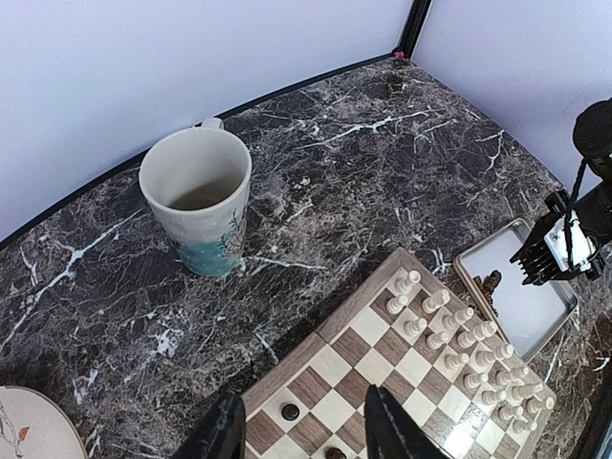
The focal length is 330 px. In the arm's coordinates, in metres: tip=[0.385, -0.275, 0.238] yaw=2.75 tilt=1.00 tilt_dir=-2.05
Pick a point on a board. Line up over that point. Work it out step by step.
Board: pixel (360, 348)
Going straight down, the gripper lands at: (275, 415)
Error right in the picture ≈ 0.080 m
Error up in the picture ≈ 0.063 m
Picture right, in the arm's axes = (cos(yaw), sin(yaw)) = (cos(2.75), sin(2.75)) = (-0.924, 0.382)
Picture up, in the arm's axes = (-sin(yaw), cos(yaw)) = (-0.382, -0.924)
Move = error right · picture right + error up · picture up = 0.080 · (-0.924, 0.382) + 0.063 · (-0.382, -0.924) = (-0.098, -0.028) m
Goal = tip + move = (0.385, -0.275) + (-0.098, -0.028) = (0.287, -0.303) m
Distance to move = √((-0.098)² + (-0.028)²) = 0.102 m
Lined up to begin with (within 0.02 m)? 0.102 ≥ 0.02, so no
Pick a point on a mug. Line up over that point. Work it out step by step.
Mug: pixel (194, 176)
Going straight down, the gripper lands at: (275, 415)
Error right in the picture ≈ -0.088 m
Error up in the picture ≈ 0.206 m
Picture right, in the arm's axes = (cos(yaw), sin(yaw)) = (cos(2.75), sin(2.75)) = (-0.924, 0.382)
Picture up, in the arm's axes = (-sin(yaw), cos(yaw)) = (-0.382, -0.924)
Move = error right · picture right + error up · picture up = -0.088 · (-0.924, 0.382) + 0.206 · (-0.382, -0.924) = (0.003, -0.224) m
Goal = tip + move = (0.385, -0.275) + (0.003, -0.224) = (0.388, -0.499) m
Distance to move = √(0.003² + (-0.224)²) = 0.224 m
Lined up to begin with (within 0.02 m)? 0.224 ≥ 0.02, so no
